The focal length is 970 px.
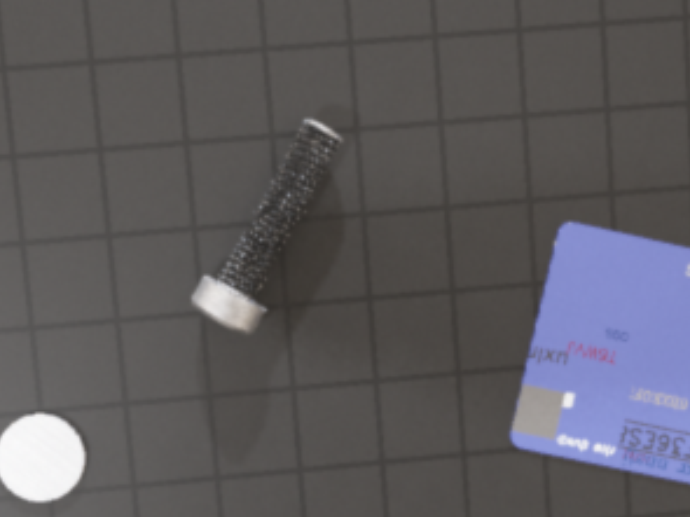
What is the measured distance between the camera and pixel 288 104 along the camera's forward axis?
22.1 centimetres

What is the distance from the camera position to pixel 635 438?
0.232 meters

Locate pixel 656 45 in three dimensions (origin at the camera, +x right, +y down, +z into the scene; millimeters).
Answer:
(71, -49, 229)

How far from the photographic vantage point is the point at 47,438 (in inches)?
8.53

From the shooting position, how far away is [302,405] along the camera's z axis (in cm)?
22.4

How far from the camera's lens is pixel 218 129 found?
21.9 cm

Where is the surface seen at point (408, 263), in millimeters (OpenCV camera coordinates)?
(14, 1, 225)

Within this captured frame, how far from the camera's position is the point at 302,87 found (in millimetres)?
221

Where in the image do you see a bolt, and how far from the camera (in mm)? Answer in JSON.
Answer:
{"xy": [270, 228], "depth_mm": 211}

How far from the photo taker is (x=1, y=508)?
21.8 cm

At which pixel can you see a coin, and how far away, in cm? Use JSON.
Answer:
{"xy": [40, 457], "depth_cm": 21.7}

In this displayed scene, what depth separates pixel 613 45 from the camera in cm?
22.8
